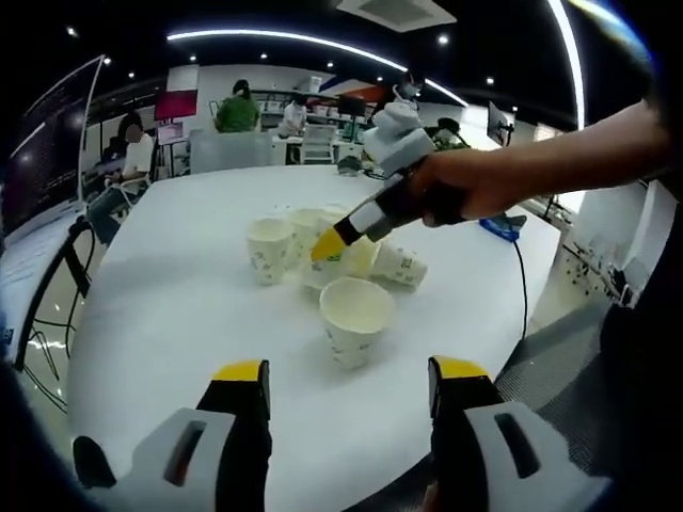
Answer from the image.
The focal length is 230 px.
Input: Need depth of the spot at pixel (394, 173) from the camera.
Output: 22.4 centimeters.
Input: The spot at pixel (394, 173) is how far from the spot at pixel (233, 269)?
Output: 29.6 centimeters.
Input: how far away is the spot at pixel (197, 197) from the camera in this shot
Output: 60.8 centimeters.
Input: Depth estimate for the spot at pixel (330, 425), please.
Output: 17.7 centimeters.
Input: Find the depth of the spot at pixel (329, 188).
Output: 82.8 centimeters.
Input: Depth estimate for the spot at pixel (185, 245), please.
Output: 38.3 centimeters.
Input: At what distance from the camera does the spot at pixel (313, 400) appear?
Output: 19.8 centimeters.
